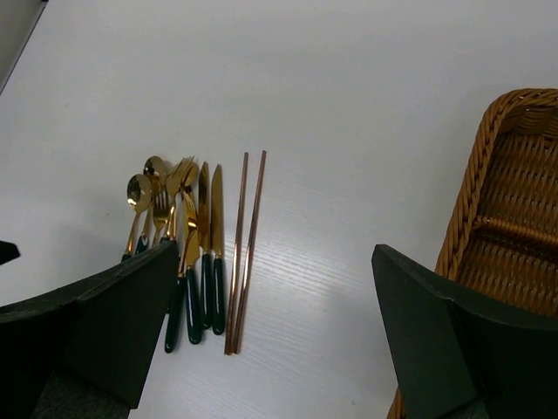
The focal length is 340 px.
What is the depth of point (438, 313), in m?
0.085
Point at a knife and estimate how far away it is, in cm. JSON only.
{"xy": [218, 229], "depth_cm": 39.7}
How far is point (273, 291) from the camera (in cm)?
36.5
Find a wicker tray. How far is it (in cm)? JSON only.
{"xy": [499, 252], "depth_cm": 31.1}
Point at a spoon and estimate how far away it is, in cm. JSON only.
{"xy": [138, 191], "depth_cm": 42.1}
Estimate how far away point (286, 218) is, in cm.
38.1
